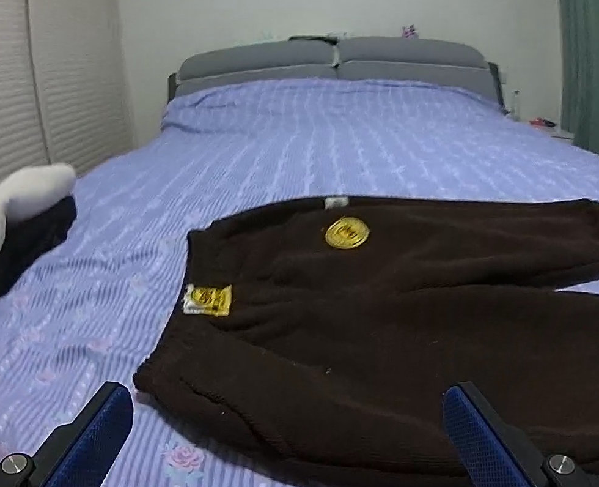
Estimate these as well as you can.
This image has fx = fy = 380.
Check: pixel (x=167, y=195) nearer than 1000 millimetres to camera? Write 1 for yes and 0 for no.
1
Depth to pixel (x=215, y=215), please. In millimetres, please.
That's 509 millimetres.
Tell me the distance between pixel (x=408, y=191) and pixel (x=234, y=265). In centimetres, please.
My estimate is 30.3 centimetres.
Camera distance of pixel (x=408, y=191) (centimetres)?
Its depth is about 53.8 centimetres.
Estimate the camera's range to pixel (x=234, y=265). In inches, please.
14.2 inches from the camera.
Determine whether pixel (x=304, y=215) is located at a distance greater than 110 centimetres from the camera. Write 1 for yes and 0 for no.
0
